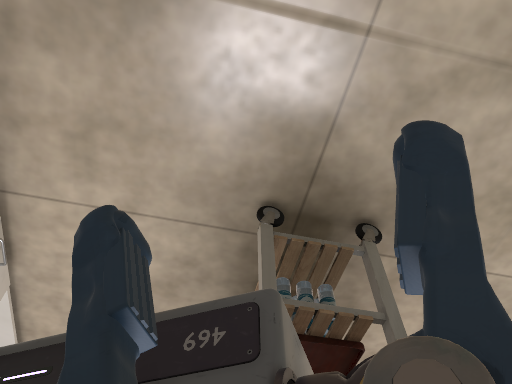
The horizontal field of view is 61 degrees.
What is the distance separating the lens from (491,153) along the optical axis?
143.8cm

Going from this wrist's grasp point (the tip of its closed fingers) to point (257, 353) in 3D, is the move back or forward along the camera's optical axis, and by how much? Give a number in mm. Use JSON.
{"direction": "forward", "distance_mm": 186}

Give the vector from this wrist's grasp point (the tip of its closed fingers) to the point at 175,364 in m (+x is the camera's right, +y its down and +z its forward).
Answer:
(-0.062, 0.128, 0.200)

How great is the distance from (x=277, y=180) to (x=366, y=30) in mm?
554

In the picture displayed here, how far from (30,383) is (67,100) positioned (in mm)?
1119

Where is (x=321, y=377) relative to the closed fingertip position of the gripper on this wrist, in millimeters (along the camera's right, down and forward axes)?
(41, 120, 158)

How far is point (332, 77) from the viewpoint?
4.186ft

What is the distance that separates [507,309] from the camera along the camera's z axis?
1920 millimetres

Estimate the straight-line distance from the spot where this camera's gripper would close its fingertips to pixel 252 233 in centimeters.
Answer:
152.0

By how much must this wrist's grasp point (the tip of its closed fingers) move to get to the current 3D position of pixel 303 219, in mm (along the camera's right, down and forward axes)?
(174, 101, 1474)

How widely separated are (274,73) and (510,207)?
1.011m

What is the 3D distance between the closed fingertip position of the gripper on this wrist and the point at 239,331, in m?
0.232

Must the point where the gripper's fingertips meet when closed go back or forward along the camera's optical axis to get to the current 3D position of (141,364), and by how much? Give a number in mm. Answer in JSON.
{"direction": "forward", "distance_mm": 210}

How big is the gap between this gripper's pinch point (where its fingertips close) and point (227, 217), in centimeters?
147.1

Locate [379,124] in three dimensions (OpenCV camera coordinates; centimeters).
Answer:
(39.1, -21.4, 136.9)

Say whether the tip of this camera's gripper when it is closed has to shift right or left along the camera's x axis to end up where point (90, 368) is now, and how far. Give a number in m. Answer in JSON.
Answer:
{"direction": "left", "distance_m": 0.033}

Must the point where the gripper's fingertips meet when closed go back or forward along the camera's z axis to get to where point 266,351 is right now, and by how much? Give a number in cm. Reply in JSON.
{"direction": "forward", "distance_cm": 18.7}

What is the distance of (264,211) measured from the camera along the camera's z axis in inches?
59.46

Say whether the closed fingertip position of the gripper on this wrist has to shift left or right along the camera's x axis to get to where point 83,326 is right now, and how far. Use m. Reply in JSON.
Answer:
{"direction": "left", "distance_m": 0.039}

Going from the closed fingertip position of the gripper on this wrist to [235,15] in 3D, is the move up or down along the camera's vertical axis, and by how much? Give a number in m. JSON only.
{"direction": "up", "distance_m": 0.479}
